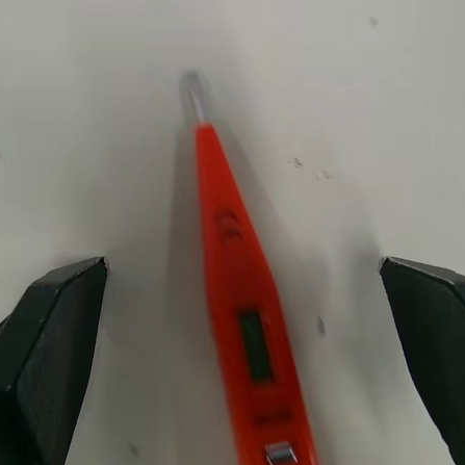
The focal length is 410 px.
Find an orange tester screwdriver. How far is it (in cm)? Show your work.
Position in the image: (264, 395)
Endpoints: (206, 289), (270, 275)
Size in pixels = sqrt((270 - 206)^2 + (289 - 275)^2) = 66 px
Real size: about 1.6 cm
Depth = focal length * real size / size in pixels = 410 * 1.6 / 66 = 9.9 cm
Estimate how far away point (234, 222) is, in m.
0.100
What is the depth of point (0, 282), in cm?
9.9
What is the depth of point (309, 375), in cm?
10.4
